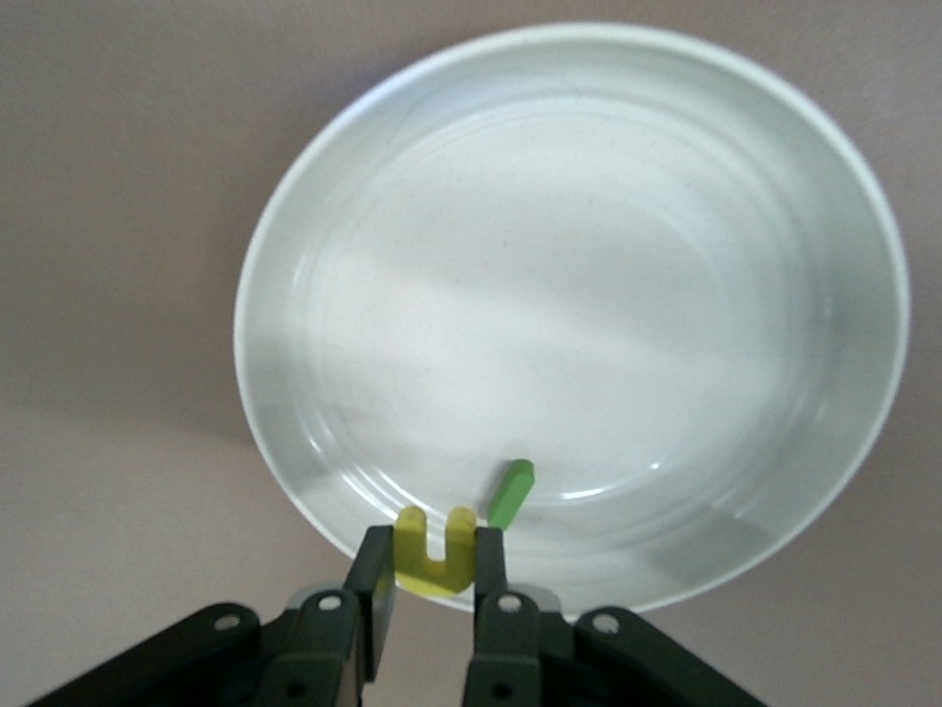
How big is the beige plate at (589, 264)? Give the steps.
Actual span ≈ 18.8 cm
Edge pixels: (258, 226), (893, 397)
Span in pixels = √((893 - 258)² + (397 - 226)²) = 658 px
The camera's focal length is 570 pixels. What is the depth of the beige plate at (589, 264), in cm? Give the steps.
Depth = focal length · actual span / span in pixels = 570 · 18.8 / 658 = 16.3 cm
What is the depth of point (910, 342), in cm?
18.8
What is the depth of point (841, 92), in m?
0.16
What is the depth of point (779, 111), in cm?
13.8
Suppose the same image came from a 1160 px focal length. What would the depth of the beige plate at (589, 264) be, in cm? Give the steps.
Depth = focal length · actual span / span in pixels = 1160 · 18.8 / 658 = 33.1 cm
